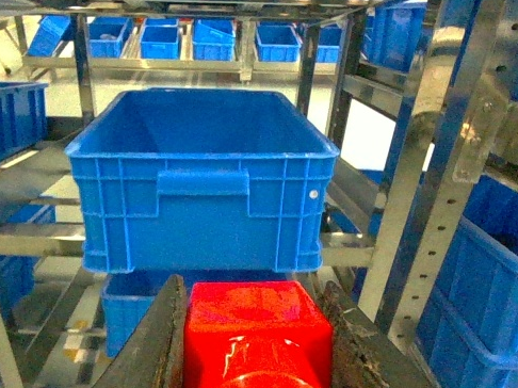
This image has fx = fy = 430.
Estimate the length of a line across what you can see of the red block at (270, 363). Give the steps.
Physical size ≈ 2.9 cm
Edges: (184, 363), (330, 363)
Apparent size = 330 − 184 = 146 px
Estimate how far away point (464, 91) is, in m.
0.589
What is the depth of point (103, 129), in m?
0.632
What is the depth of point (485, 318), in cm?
71.7
